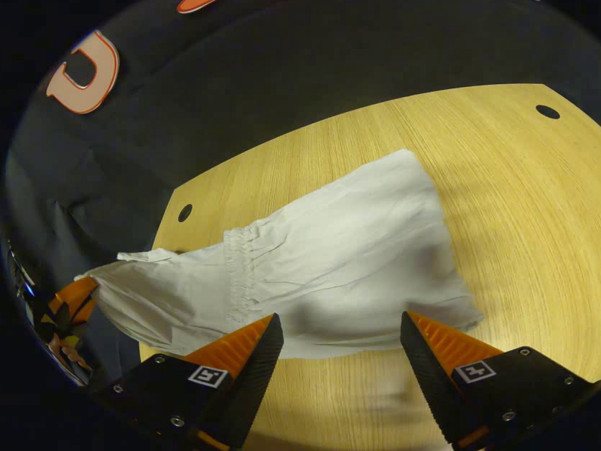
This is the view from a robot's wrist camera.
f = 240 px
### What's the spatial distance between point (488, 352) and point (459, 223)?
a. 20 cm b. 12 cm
a

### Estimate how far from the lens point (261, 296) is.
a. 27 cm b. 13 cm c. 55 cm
a

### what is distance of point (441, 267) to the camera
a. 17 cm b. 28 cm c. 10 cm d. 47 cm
a

